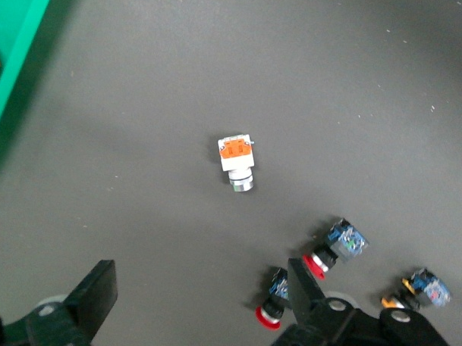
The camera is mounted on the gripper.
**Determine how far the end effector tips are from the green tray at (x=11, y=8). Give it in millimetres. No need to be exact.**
The fingertips are 362 mm from the green tray at (x=11, y=8).

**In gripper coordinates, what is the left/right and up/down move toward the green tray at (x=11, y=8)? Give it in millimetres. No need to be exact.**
In the gripper's frame, pointing the fingers straight at the green tray at (x=11, y=8) calls for a shift of 222 mm left and 223 mm up.

